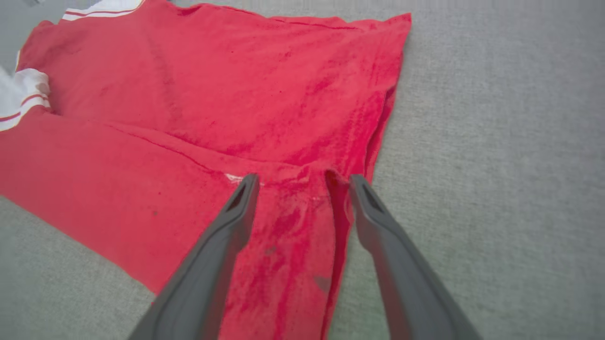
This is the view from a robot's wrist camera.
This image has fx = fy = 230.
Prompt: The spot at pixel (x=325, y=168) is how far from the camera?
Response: The depth is 138 mm.

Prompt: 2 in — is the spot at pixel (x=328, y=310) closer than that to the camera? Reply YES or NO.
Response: NO.

